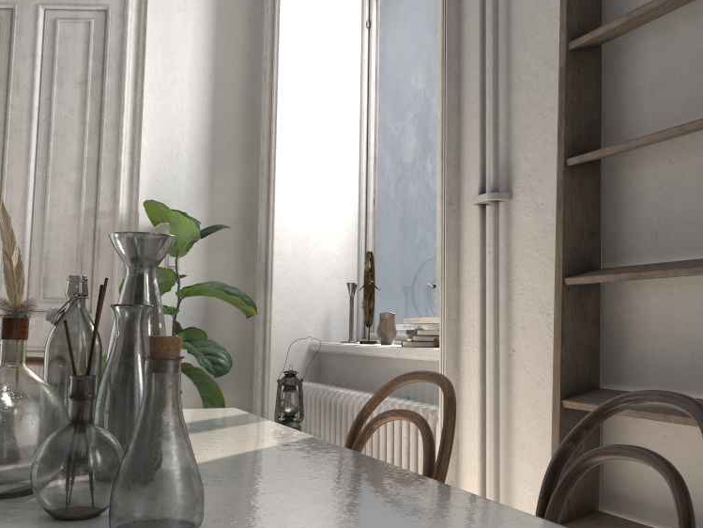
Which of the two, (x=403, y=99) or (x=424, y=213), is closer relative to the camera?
(x=424, y=213)

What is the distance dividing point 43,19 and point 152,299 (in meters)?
3.46

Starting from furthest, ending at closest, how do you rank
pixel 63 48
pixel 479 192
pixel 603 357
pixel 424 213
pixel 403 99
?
pixel 63 48
pixel 403 99
pixel 424 213
pixel 479 192
pixel 603 357

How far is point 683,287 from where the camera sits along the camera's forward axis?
5.20 ft

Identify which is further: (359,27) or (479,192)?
(359,27)

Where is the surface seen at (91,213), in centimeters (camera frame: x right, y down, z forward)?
(-133, -26, 428)

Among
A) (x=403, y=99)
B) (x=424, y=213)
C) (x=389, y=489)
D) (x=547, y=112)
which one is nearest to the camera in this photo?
(x=389, y=489)

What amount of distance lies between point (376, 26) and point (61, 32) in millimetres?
1653

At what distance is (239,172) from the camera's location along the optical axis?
451 cm

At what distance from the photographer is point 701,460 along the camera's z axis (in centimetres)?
153

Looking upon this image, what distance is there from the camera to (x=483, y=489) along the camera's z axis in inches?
85.3

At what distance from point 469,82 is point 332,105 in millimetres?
2023

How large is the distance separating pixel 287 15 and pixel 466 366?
102 inches

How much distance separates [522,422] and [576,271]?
484 mm

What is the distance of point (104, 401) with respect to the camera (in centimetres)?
121

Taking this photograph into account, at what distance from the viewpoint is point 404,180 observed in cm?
396

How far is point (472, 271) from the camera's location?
2.33 metres

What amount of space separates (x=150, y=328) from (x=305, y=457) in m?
0.35

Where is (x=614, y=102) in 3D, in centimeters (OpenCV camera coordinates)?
(57, -35, 179)

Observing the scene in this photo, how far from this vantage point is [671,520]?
1593 millimetres

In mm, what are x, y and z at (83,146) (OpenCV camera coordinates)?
(-1384, -609, 4317)

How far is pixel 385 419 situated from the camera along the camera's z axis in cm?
179

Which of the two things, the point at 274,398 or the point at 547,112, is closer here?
the point at 547,112
